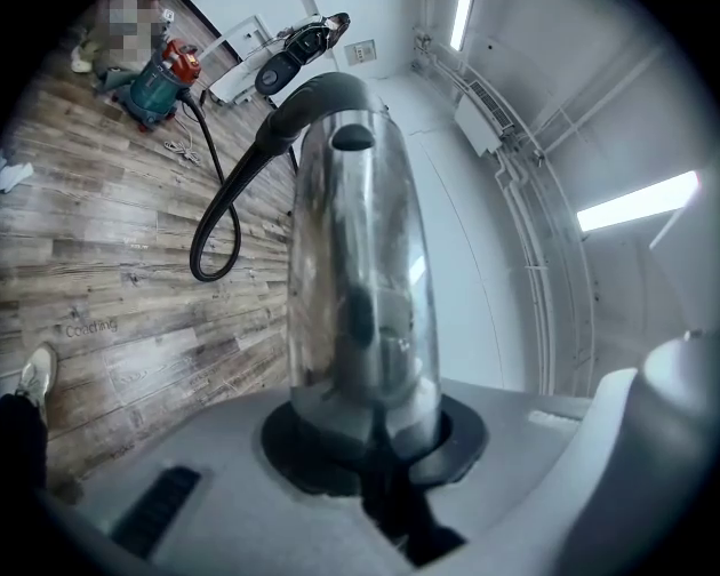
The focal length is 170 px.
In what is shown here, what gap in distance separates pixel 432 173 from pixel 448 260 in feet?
4.44

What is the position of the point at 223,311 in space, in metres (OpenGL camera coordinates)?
(-0.738, -0.127, -0.795)

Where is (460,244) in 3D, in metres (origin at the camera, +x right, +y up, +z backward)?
(1.437, 0.635, -2.246)

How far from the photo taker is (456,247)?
2257 millimetres

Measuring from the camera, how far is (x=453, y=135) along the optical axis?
2.08 meters

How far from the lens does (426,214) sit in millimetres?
2290

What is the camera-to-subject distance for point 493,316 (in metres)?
2.22

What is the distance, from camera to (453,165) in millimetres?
2151

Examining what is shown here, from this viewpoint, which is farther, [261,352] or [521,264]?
[521,264]

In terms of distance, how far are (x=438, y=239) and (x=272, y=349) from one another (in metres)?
2.37

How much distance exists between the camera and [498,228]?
2.12 meters

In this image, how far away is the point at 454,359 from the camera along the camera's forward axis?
234.0 cm

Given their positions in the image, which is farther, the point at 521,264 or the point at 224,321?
the point at 521,264

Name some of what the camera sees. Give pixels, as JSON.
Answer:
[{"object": "vacuum cleaner", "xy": [162, 81]}, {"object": "hose", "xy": [216, 218]}, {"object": "tube", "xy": [360, 281]}]

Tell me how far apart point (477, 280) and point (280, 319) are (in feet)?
8.32

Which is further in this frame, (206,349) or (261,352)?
(261,352)

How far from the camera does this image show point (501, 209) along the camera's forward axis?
6.852 ft

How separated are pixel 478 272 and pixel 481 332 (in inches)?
35.55
